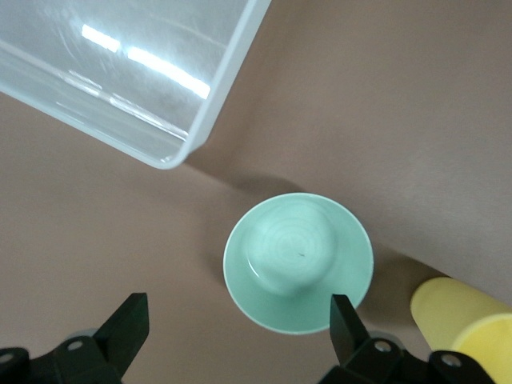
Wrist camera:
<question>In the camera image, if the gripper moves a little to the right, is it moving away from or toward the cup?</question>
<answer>toward</answer>
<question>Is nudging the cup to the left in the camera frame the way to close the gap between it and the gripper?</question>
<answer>yes</answer>
